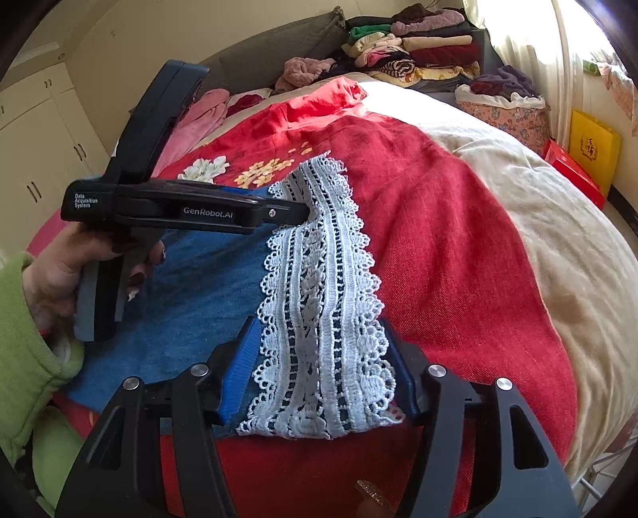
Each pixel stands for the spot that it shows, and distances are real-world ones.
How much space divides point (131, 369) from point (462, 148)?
1.205 ft

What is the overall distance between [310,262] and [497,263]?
0.108 m

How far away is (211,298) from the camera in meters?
0.157

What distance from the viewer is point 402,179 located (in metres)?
0.182

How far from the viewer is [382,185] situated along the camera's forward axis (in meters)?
0.188

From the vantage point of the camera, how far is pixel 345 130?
0.277 metres

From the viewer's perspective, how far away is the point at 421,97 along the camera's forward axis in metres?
0.445

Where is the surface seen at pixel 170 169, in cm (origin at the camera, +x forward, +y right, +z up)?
(52.4, -38.2, 24.0)

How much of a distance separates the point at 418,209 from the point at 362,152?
0.350 ft

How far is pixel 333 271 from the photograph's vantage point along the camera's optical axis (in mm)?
124

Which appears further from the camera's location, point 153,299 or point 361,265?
point 153,299

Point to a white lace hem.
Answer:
[323, 302]

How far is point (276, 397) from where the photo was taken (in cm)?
9.6

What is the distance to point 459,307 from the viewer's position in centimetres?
10.2

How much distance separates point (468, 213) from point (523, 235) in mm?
50

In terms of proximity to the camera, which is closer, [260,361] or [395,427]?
[395,427]

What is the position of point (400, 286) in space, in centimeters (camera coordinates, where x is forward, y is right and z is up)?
(11.6, 4.1, -1.2)

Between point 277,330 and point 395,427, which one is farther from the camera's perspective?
point 277,330
